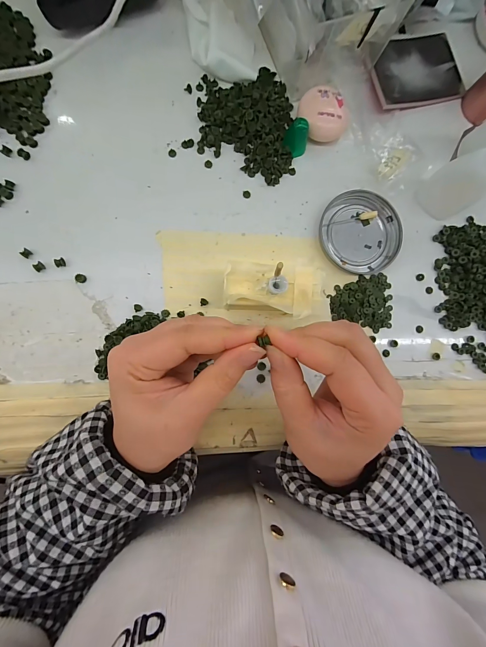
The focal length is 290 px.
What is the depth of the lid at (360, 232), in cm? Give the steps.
Edges: (359, 189), (359, 275)
True span ≈ 8.2 cm
Apparent span = 275 − 189 = 86 px
Depth = focal length × true span / apparent span = 290 × 8.2 / 86 = 27.7 cm
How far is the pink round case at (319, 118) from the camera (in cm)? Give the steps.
Edges: (323, 85), (323, 143)
True span ≈ 5.5 cm
Apparent span = 143 − 85 = 58 px
Depth = focal length × true span / apparent span = 290 × 5.5 / 58 = 27.5 cm
